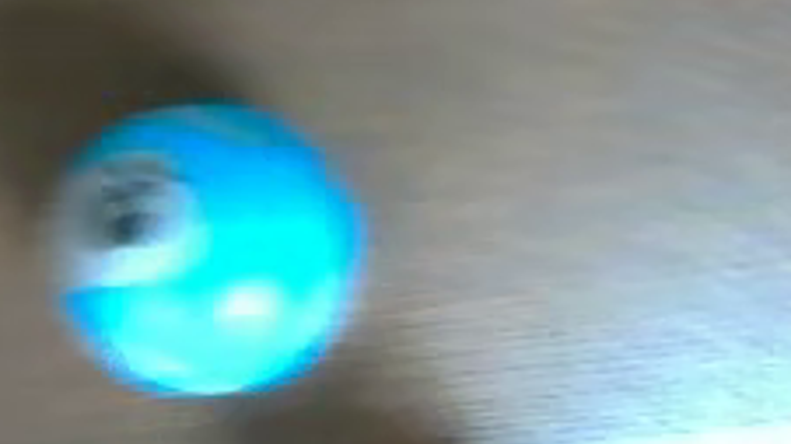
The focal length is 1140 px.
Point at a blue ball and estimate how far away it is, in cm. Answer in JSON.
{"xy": [204, 208], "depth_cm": 20.8}
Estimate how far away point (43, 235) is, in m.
0.262
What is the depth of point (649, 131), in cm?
26.7
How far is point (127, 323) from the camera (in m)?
0.214
